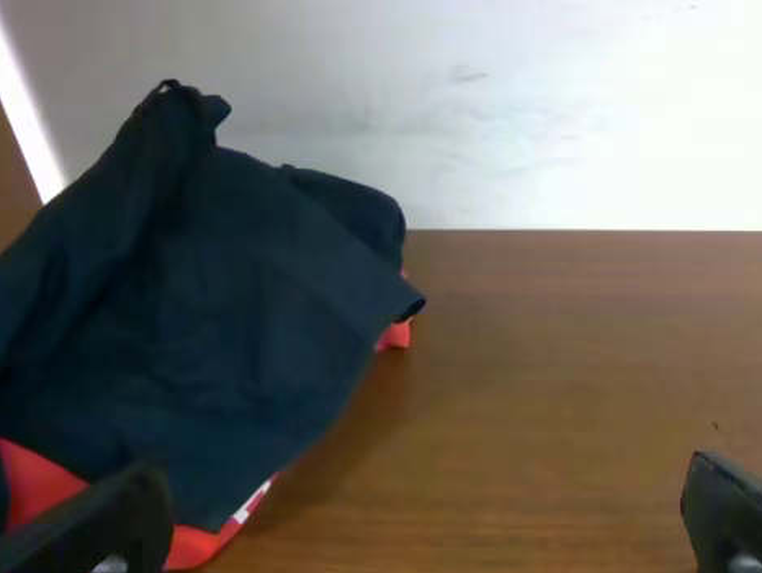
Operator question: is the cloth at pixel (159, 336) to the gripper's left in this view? Yes
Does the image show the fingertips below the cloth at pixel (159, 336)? Yes
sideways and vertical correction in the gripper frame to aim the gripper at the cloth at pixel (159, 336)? Left: 16.1 cm, down: 8.8 cm
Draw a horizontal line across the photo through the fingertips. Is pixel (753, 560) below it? Yes
